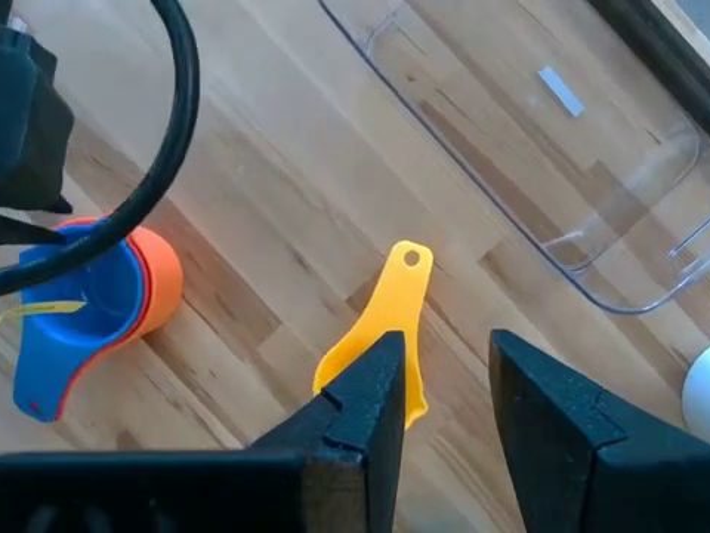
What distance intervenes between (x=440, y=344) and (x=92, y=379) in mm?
264

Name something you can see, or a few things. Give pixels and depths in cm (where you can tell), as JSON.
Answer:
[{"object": "yellow cup", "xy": [374, 332]}, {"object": "basket", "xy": [561, 176], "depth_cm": 33.0}]

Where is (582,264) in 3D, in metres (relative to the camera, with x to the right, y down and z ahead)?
(0.165, -0.002, 0.332)

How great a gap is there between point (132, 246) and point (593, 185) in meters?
0.31

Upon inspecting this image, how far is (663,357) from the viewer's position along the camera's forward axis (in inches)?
12.88

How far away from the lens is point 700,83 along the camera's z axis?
0.31 m

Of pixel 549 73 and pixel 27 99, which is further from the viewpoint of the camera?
pixel 549 73

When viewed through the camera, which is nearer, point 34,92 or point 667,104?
point 34,92

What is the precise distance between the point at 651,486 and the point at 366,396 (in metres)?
0.04

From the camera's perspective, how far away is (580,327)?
0.33 metres

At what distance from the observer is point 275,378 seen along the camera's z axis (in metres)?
0.36

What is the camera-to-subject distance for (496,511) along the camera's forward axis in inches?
13.73

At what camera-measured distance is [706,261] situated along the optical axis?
319mm

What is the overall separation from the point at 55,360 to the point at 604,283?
372mm

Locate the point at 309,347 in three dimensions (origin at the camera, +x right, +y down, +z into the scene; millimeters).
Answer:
(-32, 60, 360)

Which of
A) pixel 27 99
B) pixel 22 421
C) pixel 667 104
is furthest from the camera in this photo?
pixel 22 421

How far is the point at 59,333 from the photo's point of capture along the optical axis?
1.046 feet

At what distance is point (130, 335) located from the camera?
31.8 cm
